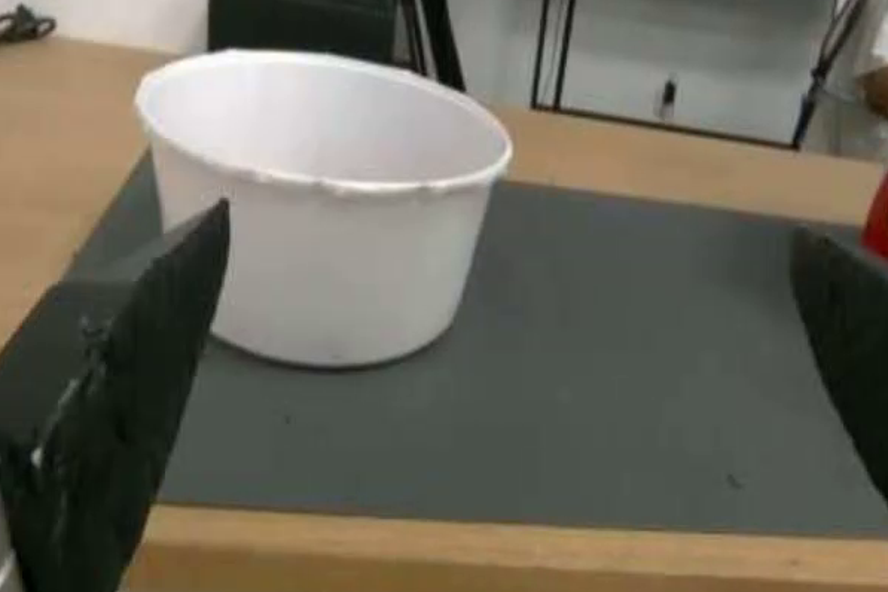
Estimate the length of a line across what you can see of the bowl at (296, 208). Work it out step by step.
Physical size ≈ 18.2 cm
Opposite edges: (161, 208), (487, 208)
Size in the image = 487 − 161 = 326 px
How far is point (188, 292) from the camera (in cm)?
10.9
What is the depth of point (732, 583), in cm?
33.6
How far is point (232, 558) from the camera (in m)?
0.31
